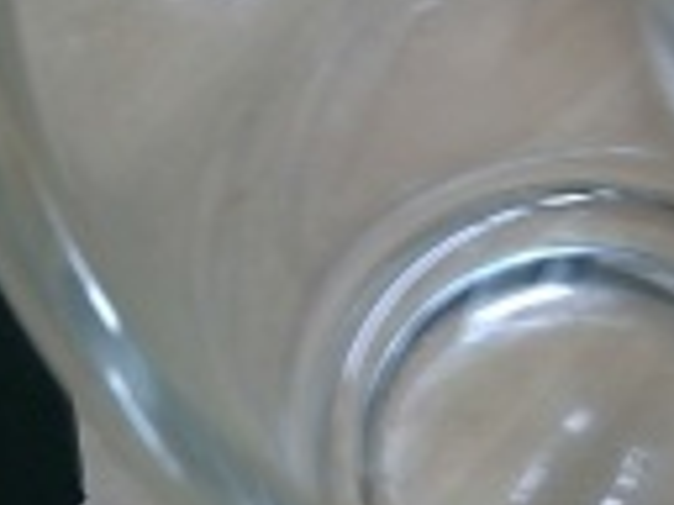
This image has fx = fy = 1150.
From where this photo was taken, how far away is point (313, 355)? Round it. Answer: 12 cm
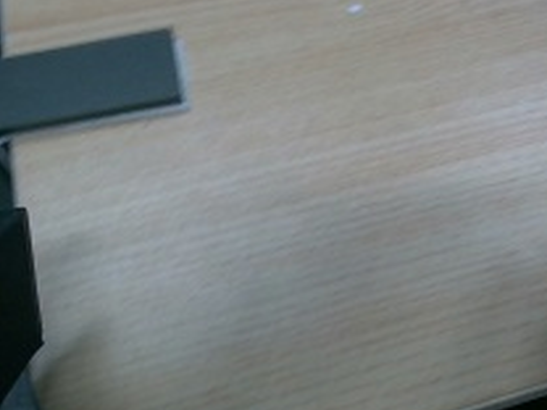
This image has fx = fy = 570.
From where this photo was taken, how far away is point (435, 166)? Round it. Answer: 12 cm
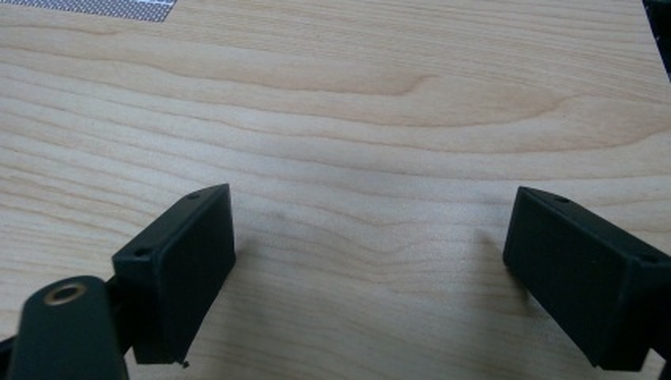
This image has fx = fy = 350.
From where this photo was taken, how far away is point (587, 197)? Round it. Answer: 14 cm
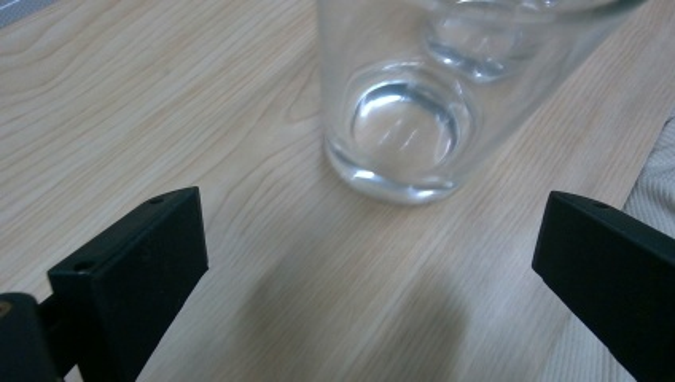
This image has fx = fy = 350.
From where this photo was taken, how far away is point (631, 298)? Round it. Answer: 7 cm
